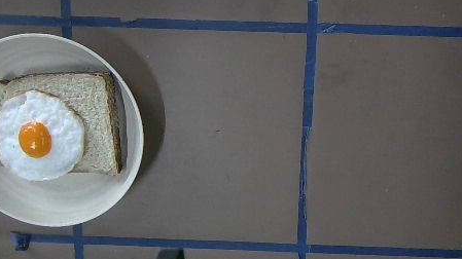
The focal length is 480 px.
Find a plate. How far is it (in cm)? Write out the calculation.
Pixel: (71, 198)
Opposite edges: (52, 35), (52, 225)
Apparent size = 225 - 35 = 190 px
Actual size ≈ 19.7 cm
Distance from the camera = focal length * actual size / apparent size = 480 * 19.7 / 190 = 49.8 cm
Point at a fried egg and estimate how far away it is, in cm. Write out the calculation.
Pixel: (39, 132)
Opposite edges: (39, 91), (39, 180)
Apparent size = 180 - 91 = 89 px
Actual size ≈ 9.0 cm
Distance from the camera = focal length * actual size / apparent size = 480 * 9.0 / 89 = 48.5 cm
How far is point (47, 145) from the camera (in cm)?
46.8
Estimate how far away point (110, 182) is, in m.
0.497
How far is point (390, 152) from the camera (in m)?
0.494
